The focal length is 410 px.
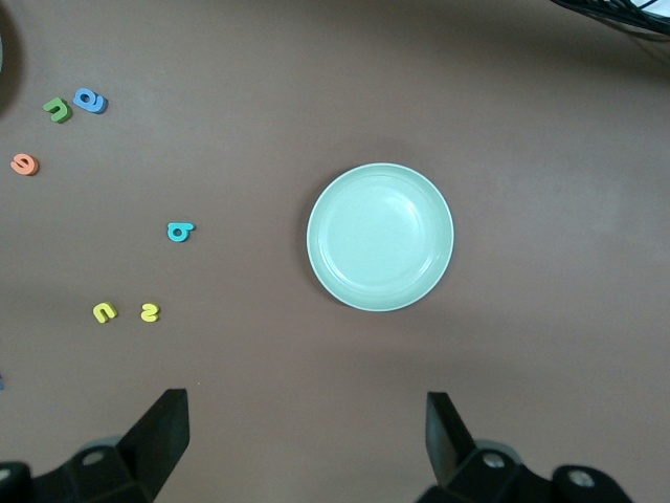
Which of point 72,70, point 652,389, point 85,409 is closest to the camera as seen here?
point 72,70

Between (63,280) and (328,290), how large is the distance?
353 millimetres

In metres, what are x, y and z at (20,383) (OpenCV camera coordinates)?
(-0.433, 0.177, 0.548)

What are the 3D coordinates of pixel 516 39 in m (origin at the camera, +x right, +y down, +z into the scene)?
(0.242, -0.289, 0.542)

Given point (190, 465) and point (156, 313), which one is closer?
point (156, 313)

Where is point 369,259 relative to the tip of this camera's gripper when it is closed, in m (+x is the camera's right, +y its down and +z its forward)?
(0.054, -0.051, 0.397)

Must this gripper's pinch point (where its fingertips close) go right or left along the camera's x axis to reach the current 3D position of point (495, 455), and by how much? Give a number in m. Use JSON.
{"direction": "right", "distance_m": 0.052}

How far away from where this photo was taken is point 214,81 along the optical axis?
0.52m

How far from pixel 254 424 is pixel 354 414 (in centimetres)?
14.6

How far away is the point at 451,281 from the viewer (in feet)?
1.91

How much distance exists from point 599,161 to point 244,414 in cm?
62.7

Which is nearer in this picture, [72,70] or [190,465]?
[72,70]

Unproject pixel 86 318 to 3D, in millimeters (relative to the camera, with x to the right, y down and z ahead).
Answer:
(-340, 88, 545)

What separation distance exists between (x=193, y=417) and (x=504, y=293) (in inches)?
19.03

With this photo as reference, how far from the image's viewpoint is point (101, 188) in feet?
1.72

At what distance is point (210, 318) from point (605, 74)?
645mm

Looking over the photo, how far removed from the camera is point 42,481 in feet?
0.34

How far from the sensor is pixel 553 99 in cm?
55.8

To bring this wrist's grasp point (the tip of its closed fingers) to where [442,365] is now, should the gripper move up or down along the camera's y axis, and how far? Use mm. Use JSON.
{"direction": "down", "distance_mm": 106}

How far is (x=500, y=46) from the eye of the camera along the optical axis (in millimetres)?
542

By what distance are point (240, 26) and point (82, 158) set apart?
0.26m

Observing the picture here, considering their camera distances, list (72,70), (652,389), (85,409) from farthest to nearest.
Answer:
(652,389) → (85,409) → (72,70)

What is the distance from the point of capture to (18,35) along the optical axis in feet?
1.61

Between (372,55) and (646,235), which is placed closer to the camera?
(372,55)

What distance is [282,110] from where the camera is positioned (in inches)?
20.85

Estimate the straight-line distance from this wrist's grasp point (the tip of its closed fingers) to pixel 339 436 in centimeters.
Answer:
48.5

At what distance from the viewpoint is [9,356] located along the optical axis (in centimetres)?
54.3
